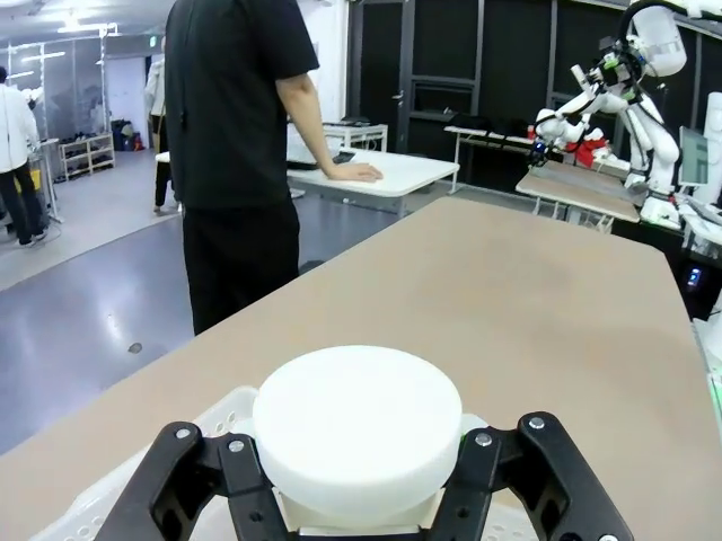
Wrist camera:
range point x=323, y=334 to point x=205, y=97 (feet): 2.4
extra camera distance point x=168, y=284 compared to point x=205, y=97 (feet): 5.0
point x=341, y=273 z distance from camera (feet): 2.0
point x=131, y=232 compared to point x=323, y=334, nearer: point x=323, y=334
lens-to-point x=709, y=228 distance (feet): 4.7
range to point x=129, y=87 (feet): 17.9
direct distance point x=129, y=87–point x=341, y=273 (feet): 22.6
